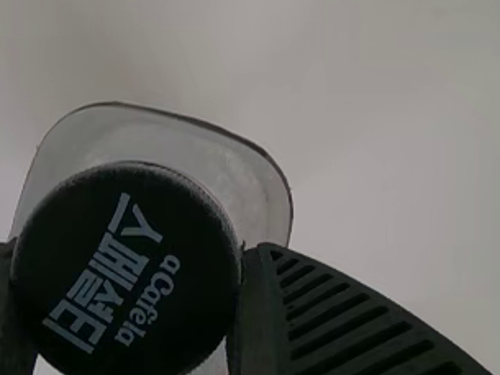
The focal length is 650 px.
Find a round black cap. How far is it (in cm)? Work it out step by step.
Location: (128, 251)
Edge pixels: (12, 276), (238, 276)
Apparent size = 238 − 12 = 226 px
Physical size ≈ 3.8 cm
Depth = focal length × physical size ÷ apparent size = 650 × 3.8 ÷ 226 = 10.9 cm
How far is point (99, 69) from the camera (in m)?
0.33
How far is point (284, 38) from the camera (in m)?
0.33
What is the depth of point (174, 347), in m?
0.11
